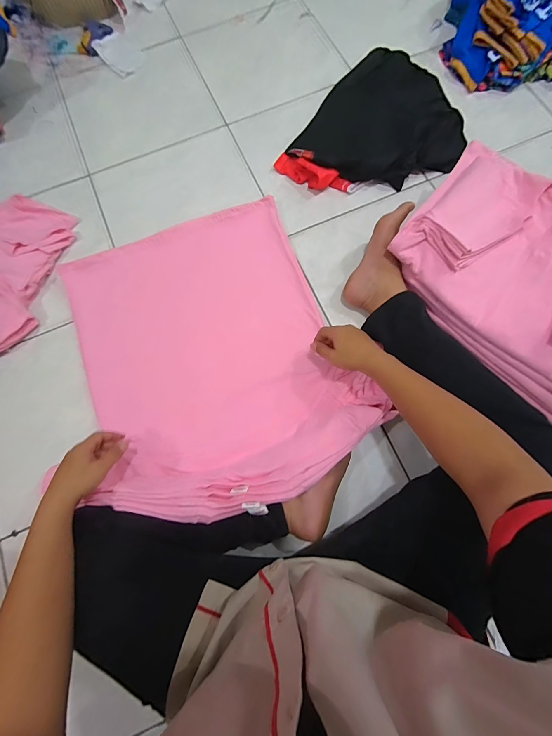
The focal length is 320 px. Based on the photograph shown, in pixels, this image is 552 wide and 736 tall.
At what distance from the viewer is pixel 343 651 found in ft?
0.890

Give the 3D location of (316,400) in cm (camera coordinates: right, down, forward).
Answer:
(8.5, 6.8, 67.1)

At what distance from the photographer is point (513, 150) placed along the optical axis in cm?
87.1

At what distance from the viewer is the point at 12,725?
32.5cm

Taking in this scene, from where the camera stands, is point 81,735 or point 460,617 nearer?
point 460,617

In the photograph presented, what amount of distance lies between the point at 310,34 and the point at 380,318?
99.1 centimetres

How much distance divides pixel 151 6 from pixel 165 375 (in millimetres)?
1228

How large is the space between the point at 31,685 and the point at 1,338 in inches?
25.11

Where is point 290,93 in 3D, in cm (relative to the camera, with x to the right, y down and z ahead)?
(4.2, -79.4, 93.0)

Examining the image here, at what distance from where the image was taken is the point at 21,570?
1.361 feet

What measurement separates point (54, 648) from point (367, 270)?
2.532ft

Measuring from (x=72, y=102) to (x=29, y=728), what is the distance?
1.359 m

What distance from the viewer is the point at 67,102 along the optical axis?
956 mm

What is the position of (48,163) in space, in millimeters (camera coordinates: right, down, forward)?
(-616, -554, 871)

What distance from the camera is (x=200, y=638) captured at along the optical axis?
1.462ft

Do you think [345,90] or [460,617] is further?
[345,90]

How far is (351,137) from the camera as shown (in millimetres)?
825

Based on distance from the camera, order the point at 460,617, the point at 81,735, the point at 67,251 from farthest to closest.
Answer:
the point at 67,251
the point at 81,735
the point at 460,617

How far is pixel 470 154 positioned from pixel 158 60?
0.944m

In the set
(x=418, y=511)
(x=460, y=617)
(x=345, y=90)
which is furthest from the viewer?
(x=345, y=90)

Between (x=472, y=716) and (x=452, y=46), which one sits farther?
(x=452, y=46)

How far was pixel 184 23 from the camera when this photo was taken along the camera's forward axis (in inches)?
40.61

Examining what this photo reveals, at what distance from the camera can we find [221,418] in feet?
2.311
